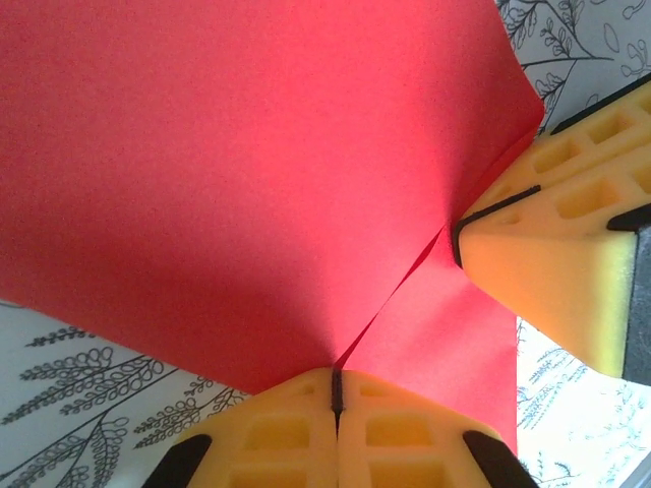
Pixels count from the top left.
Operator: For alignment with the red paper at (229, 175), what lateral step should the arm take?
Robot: 2cm left to line up with the red paper at (229, 175).
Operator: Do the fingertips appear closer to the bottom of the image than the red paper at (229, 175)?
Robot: Yes.
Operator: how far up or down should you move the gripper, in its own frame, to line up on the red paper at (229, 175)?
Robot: 5cm up.
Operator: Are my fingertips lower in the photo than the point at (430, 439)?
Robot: No.
